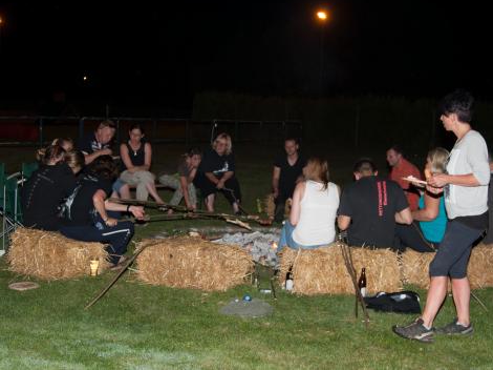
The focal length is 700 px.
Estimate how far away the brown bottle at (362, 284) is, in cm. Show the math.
Edges: (363, 267), (363, 296)
Physical span ≈ 27.4 cm
Span in pixels = 296 - 267 = 29 px
Depth = focal length * physical span / span in pixels = 700 * 27.4 / 29 = 661.4 cm
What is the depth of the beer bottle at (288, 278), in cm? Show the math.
Edges: (290, 265), (289, 291)
Physical span ≈ 25.3 cm
Span in pixels = sqrt((290 - 289)^2 + (291 - 265)^2) = 26 px
Depth = focal length * physical span / span in pixels = 700 * 25.3 / 26 = 681.2 cm
